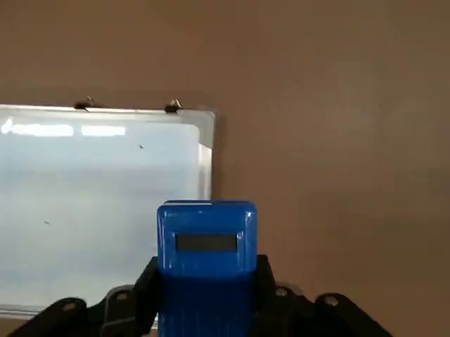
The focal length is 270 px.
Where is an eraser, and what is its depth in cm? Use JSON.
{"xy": [206, 242], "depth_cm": 13.0}
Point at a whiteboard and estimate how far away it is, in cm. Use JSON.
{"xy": [99, 203], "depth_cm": 36.1}
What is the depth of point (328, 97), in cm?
33.9
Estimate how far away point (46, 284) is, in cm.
37.7
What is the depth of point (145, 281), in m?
0.12
